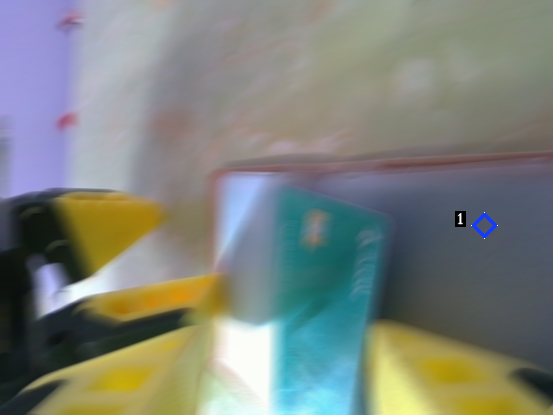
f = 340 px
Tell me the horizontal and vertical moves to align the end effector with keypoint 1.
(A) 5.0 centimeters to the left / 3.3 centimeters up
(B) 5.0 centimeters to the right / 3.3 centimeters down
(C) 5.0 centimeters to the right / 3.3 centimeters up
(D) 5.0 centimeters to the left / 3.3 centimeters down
(C) 5.0 centimeters to the right / 3.3 centimeters up
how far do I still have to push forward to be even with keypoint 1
0.5 centimeters
